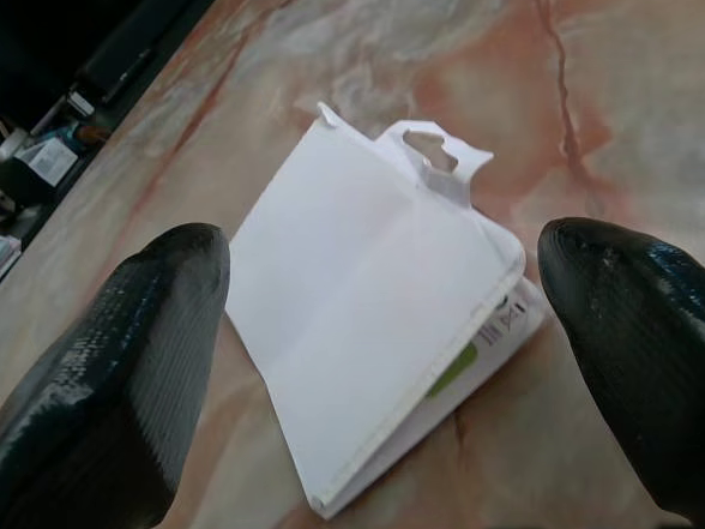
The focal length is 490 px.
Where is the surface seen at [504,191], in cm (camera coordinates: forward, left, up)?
(15.2, -4.7, 2.3)

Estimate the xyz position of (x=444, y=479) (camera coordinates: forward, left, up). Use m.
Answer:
(0.113, -0.021, -0.049)

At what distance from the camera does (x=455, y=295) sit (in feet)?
0.411

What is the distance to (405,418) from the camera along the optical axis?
12.5cm

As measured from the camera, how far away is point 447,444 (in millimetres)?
117

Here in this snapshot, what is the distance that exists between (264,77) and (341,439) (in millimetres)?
276

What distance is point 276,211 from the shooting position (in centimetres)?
18.1

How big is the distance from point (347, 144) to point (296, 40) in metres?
0.209

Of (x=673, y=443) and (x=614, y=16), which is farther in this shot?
(x=614, y=16)

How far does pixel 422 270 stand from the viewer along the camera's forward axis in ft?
0.447

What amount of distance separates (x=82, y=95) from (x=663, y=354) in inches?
48.08

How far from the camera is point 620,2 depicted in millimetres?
174

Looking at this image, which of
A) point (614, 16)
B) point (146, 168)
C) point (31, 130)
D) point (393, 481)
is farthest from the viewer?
point (31, 130)

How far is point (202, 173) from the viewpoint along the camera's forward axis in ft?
0.974

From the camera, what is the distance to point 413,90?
0.710 ft

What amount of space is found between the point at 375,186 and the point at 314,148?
0.109 ft

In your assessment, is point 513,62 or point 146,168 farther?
point 146,168
